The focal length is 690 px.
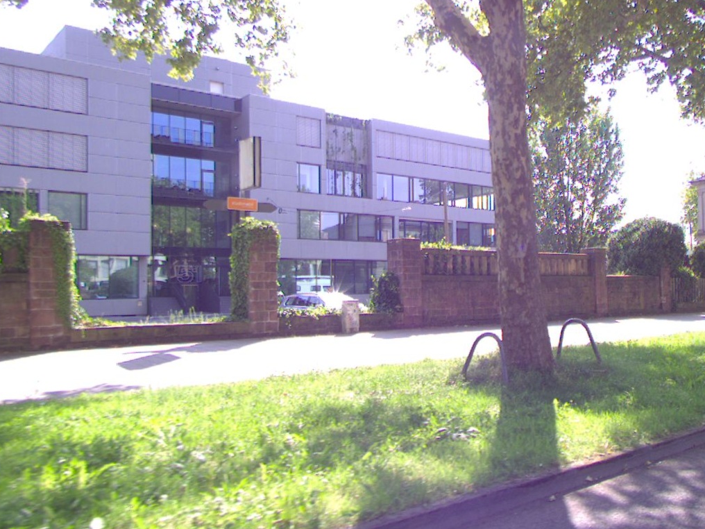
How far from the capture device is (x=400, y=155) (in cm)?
6406

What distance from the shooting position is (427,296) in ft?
65.8

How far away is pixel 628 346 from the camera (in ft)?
41.9

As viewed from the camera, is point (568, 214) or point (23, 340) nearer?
point (23, 340)

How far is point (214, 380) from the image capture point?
948 centimetres

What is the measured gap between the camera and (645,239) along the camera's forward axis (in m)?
27.2

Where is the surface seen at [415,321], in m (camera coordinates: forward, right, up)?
(19.58, 1.85, -1.57)

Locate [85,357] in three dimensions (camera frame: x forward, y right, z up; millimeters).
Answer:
(12504, -4617, -1559)

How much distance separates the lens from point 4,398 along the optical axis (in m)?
8.06

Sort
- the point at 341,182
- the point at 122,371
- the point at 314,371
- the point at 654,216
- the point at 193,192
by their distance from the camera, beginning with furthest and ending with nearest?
the point at 341,182
the point at 193,192
the point at 654,216
the point at 122,371
the point at 314,371

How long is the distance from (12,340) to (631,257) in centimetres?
2268

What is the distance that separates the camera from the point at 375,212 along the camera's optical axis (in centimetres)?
6220

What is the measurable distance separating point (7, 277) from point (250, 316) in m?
5.13

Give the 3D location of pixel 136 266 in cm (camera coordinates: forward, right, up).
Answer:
(5050, -1519, -17)

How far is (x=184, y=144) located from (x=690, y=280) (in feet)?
126

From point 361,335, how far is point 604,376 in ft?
27.5

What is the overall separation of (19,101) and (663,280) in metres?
40.1

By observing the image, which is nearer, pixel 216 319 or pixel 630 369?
pixel 630 369

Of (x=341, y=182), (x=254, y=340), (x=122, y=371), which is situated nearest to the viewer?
(x=122, y=371)

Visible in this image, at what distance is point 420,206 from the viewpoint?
6531cm

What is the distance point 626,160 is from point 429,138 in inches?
987

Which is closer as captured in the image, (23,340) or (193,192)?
(23,340)

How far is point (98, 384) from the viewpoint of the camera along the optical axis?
953 centimetres
